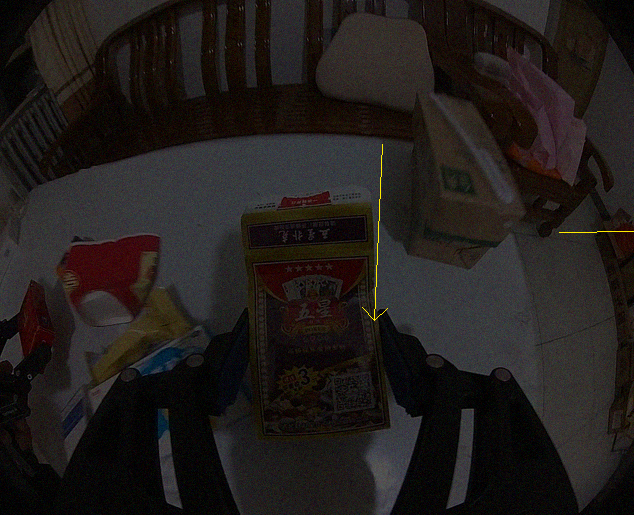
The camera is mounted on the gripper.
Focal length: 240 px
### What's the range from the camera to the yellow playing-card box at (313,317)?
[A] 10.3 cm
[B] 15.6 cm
[A] 10.3 cm

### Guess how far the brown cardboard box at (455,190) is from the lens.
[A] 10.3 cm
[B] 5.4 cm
[A] 10.3 cm

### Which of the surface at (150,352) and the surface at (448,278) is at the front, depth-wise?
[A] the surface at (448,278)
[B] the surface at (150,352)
[B] the surface at (150,352)

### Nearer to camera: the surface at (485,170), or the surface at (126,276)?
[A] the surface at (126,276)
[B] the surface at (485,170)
[B] the surface at (485,170)

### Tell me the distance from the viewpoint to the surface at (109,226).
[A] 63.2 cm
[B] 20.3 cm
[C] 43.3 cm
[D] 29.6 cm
[B] 20.3 cm

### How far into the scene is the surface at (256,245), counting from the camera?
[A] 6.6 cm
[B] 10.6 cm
[B] 10.6 cm

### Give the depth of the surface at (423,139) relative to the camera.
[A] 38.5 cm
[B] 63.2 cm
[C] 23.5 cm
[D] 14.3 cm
[D] 14.3 cm

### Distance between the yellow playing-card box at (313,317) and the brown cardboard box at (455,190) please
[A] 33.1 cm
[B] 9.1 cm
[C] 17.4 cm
[B] 9.1 cm

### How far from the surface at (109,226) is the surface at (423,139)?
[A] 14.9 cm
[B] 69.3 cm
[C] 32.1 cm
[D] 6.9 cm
[C] 32.1 cm

